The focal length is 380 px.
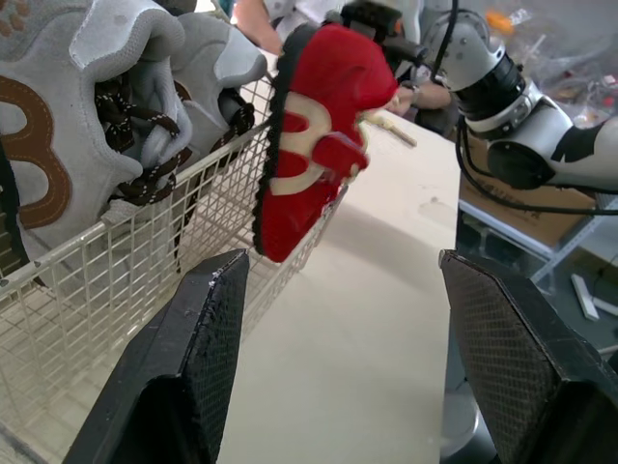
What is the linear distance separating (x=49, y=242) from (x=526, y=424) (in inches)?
7.00

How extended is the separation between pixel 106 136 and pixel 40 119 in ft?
0.073

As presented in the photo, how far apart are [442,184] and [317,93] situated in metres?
0.470

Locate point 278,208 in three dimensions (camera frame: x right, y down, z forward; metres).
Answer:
(-0.019, -0.013, 0.224)

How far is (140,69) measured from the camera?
0.155 meters

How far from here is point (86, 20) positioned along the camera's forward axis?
0.128 meters

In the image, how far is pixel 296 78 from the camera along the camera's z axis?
0.189m

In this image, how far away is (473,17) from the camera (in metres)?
0.308

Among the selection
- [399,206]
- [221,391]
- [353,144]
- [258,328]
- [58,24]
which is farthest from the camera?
[399,206]

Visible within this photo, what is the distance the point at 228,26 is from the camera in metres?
0.217

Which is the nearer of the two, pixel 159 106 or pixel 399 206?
pixel 159 106

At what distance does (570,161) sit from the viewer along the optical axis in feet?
1.124

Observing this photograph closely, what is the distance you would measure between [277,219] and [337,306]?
15.5cm

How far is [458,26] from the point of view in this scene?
30.9cm

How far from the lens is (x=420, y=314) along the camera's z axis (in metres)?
0.386

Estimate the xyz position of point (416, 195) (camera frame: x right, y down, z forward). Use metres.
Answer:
(0.155, -0.052, 0.557)

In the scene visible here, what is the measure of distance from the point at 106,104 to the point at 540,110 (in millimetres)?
369

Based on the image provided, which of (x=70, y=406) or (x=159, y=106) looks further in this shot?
(x=70, y=406)

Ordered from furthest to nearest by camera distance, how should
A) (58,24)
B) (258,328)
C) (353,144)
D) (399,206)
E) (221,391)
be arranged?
(399,206)
(258,328)
(353,144)
(58,24)
(221,391)

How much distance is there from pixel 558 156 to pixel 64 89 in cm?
38.4

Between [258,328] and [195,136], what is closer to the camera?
[195,136]

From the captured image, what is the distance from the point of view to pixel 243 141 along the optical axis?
226 mm

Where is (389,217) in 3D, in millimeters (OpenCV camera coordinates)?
(102, -17, 490)
